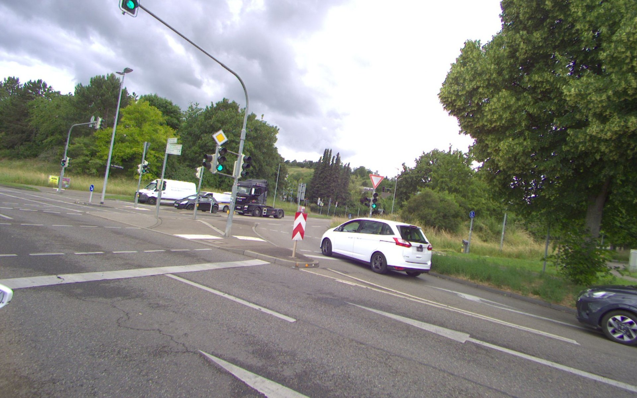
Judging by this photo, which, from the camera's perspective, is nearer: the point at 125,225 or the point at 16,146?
the point at 125,225

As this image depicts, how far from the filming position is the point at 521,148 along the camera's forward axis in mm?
9223

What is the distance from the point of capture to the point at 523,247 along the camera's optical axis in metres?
24.6

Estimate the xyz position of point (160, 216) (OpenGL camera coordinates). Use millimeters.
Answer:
(-9048, -441, -18544)

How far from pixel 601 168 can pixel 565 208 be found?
9.78 ft

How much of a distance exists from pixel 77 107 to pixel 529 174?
58.5 meters

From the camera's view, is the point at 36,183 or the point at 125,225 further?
the point at 36,183

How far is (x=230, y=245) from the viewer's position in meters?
10.4

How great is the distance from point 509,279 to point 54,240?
496 inches

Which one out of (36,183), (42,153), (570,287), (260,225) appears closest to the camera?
(570,287)

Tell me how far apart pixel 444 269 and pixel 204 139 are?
51023 millimetres

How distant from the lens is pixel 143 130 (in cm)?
4727

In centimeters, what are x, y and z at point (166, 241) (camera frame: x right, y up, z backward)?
(-456, -95, -971)

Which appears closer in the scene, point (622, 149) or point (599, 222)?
point (622, 149)

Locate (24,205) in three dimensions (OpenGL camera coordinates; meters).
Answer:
(-12.90, 0.10, -14.27)

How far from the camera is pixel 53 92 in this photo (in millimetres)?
55850

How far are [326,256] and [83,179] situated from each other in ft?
134

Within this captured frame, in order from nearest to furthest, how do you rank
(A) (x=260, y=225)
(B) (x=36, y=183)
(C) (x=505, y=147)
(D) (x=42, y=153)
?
(C) (x=505, y=147) < (A) (x=260, y=225) < (B) (x=36, y=183) < (D) (x=42, y=153)

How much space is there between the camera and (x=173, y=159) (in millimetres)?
51097

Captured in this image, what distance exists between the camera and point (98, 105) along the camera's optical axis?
47.5m

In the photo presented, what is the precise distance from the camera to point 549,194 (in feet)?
33.5

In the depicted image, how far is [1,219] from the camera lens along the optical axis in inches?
370

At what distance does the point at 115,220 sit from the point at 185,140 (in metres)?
49.8
